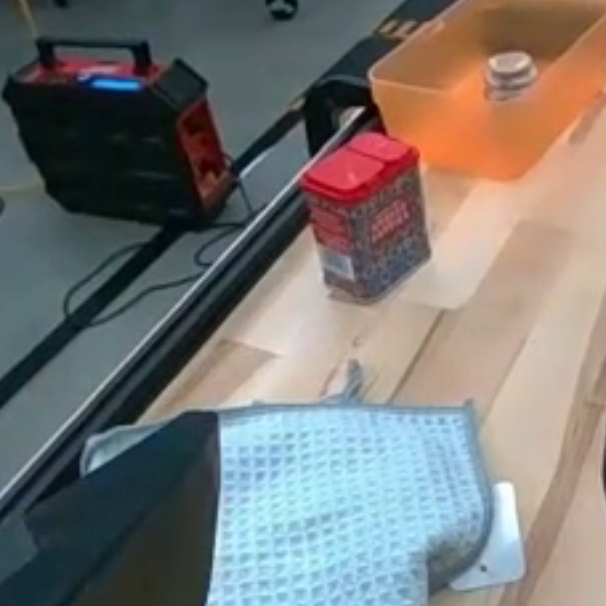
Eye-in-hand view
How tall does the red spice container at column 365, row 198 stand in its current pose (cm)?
8.3 cm
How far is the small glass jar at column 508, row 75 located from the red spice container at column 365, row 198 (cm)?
18.9 cm
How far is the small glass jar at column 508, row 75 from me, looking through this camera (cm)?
62.1 cm
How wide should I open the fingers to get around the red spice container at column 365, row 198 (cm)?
7.2 cm
